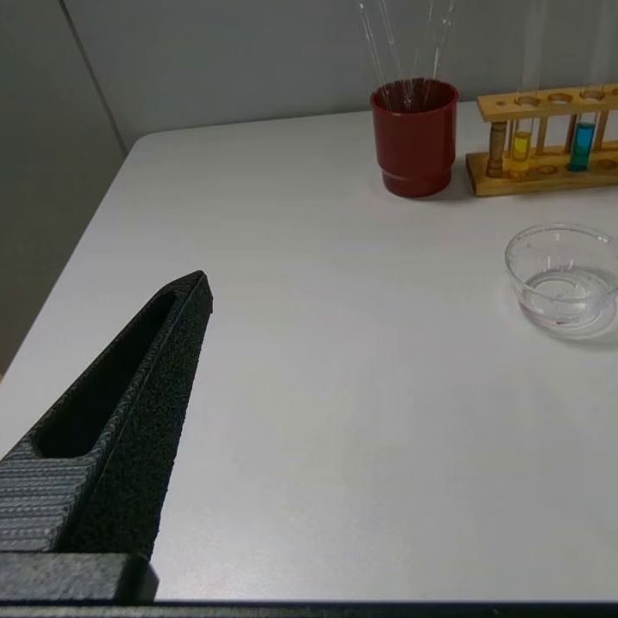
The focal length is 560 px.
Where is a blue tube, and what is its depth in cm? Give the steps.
Pixel: (580, 146)
Endpoints: (577, 172), (587, 122)
Size in pixels = √((587 − 577)² + (172 − 122)²) = 51 px
Real size ≈ 4.7 cm
Depth = focal length × real size / size in pixels = 560 × 4.7 / 51 = 51.6 cm
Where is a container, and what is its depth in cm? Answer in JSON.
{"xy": [566, 275], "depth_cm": 43.6}
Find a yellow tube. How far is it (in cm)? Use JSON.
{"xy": [520, 146], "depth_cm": 51.3}
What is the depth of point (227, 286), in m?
0.464
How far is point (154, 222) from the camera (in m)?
0.539
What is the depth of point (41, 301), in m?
0.912
